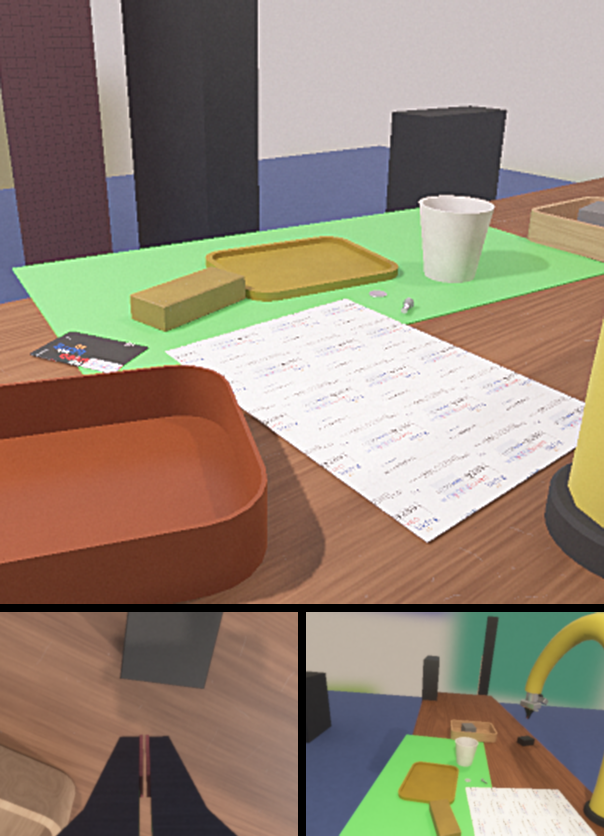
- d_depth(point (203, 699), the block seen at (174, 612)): 6.1 cm
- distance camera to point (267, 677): 21.2 cm
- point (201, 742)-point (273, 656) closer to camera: Point (273, 656)
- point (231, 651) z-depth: 20.2 cm
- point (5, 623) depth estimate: 19.2 cm
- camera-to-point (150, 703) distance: 22.2 cm
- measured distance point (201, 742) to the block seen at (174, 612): 10.5 cm
